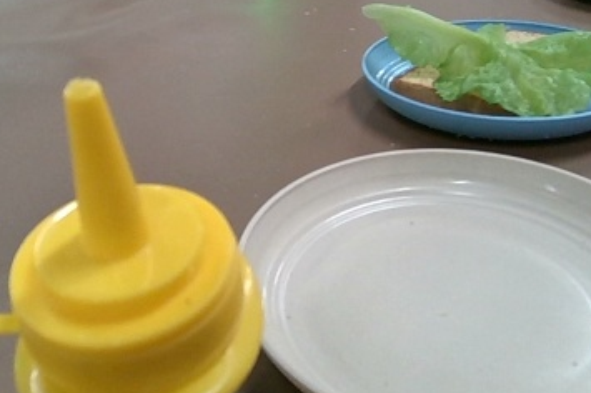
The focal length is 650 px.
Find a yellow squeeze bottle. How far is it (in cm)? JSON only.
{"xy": [134, 287], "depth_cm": 9.7}
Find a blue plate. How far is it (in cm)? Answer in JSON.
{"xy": [382, 62], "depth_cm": 51.4}
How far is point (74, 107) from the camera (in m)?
0.098
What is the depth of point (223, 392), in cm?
10.5
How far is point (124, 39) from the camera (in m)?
0.685
